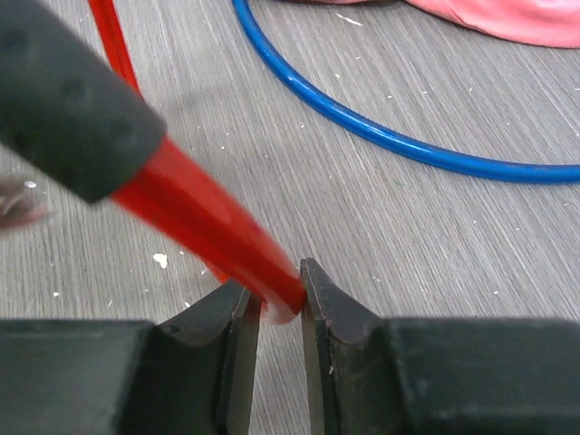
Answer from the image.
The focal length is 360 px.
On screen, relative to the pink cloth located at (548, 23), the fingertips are lower.
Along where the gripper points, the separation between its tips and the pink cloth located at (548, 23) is 0.22 meters.
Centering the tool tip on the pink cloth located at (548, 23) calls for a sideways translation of 0.21 meters to the right.
